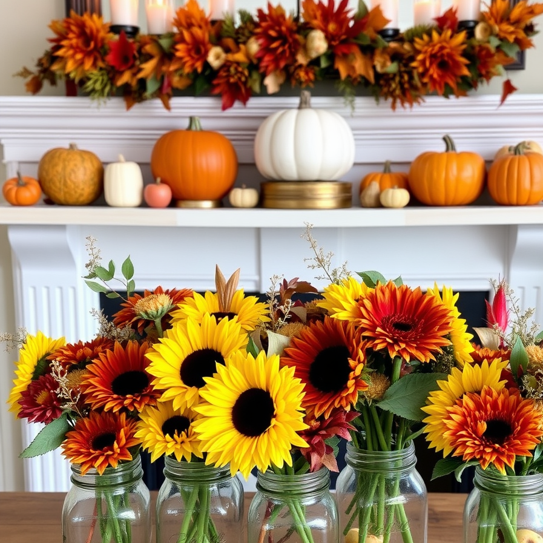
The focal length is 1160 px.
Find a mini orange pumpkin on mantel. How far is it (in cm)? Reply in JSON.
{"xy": [447, 176], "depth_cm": 212.0}
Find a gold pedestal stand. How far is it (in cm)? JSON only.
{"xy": [306, 195], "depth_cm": 212.9}
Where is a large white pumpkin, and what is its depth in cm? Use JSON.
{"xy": [304, 144], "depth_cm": 208.0}
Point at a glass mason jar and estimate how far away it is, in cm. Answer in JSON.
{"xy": [103, 537], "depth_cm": 127.2}
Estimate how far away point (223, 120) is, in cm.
221.8
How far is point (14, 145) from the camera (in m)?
2.255
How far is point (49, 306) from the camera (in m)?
2.304
